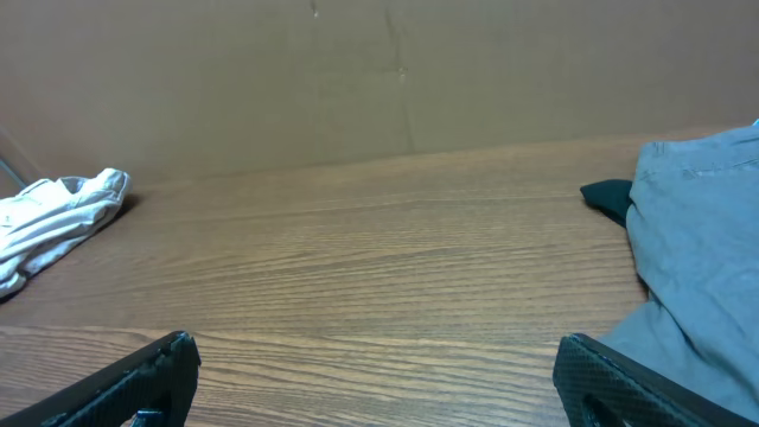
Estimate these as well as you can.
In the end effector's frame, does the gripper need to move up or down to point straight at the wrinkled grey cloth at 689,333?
The gripper should go down.
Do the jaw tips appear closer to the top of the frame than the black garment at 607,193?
No.
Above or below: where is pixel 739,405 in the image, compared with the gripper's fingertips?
In the image, pixel 739,405 is below the gripper's fingertips.
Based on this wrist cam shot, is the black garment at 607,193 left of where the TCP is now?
no
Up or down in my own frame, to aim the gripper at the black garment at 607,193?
Move down.
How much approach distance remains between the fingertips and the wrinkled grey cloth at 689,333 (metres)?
It's 0.120 m.
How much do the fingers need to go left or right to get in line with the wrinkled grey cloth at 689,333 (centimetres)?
My estimate is 20.1 cm to the right.
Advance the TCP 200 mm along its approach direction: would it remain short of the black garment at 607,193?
yes
